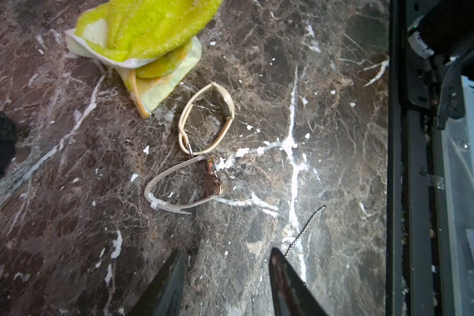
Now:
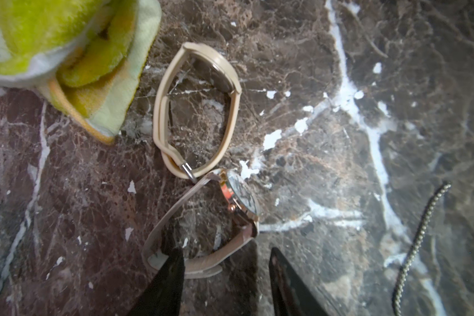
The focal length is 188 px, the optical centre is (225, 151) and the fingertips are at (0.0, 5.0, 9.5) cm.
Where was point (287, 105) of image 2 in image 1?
[256, 136]
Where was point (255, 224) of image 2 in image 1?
[217, 196]
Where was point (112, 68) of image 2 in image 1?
[163, 74]
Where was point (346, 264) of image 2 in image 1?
[262, 235]
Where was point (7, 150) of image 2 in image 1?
[62, 94]
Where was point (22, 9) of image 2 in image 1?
[131, 29]
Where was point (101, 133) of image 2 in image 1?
[144, 109]
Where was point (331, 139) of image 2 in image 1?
[273, 163]
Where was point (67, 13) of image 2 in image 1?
[159, 48]
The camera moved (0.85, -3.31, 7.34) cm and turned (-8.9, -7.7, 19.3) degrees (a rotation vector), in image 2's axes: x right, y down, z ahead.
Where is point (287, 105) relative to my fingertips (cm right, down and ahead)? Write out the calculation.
Match in image 1: (256, 136)
Lens distortion: small, but non-square pixels can throw off triangulation
Depth by eye ≈ 12.2 cm
Right of the camera ≈ 4.0 cm
Down from the camera ≈ -2.8 cm
Offset = (right, down, depth) - fingertips = (4.0, -2.8, 12.2) - (0.0, 5.0, 9.5) = (4.0, -7.8, 2.7) cm
Would the fingertips close on that exact spot? no
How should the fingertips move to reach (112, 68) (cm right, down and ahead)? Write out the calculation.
Match in image 1: (163, 74)
Lens distortion: small
Corrected for the turn = (163, 74) rotated by (8.9, 7.7, -19.3) degrees = (159, 64)
Disparity in x = 159 - 112 = 47 px
Pixels from centre = 159 - 225 = -66 px
Depth = (focal length · move right - pixels from centre · move ahead) / disparity = (188 · 0.85 - (-66) · 7.34) / 47 = (159.8 - (-484.44)) / 47 = 644.24 / 47 = 13.7 cm
Right of the camera ≈ -8.2 cm
Down from the camera ≈ -5.7 cm
Offset = (right, down, depth) - fingertips = (-8.2, -5.7, 13.7) - (0.0, 5.0, 9.5) = (-8.2, -10.7, 4.2) cm
Would the fingertips close on that exact spot? no
